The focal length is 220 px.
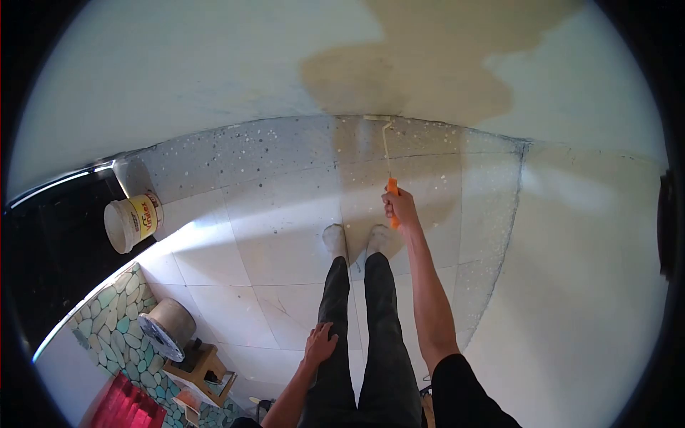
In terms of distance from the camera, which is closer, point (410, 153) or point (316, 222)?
point (410, 153)

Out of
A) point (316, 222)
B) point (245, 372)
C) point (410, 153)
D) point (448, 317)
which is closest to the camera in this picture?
point (448, 317)

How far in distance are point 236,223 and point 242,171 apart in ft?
0.94

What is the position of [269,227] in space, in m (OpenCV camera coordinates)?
(-0.349, 0.009, 1.073)

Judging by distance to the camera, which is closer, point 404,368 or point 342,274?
point 404,368

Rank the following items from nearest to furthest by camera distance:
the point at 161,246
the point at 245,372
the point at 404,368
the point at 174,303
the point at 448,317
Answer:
the point at 448,317, the point at 404,368, the point at 161,246, the point at 174,303, the point at 245,372

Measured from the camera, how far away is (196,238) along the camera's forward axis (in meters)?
1.15

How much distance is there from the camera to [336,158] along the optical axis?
944 millimetres

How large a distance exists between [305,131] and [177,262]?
1235 millimetres

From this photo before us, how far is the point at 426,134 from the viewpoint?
0.87 meters

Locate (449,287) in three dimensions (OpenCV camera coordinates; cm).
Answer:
(66.7, 37.0, 115.9)

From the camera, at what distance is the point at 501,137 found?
32.85 inches

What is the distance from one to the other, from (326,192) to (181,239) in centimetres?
100.8

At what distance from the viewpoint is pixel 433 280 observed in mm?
407

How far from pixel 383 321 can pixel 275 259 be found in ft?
2.27

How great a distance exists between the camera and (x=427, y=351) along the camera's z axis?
1.102 feet

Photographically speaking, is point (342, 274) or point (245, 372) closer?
point (342, 274)

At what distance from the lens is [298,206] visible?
1029mm

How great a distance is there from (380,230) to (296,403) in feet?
2.69

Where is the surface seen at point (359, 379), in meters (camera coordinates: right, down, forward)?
(0.062, 0.460, 0.533)

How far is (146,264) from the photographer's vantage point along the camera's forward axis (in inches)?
48.44

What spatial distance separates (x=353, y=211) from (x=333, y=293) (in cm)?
38.9

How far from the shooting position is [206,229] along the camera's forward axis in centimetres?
112.5
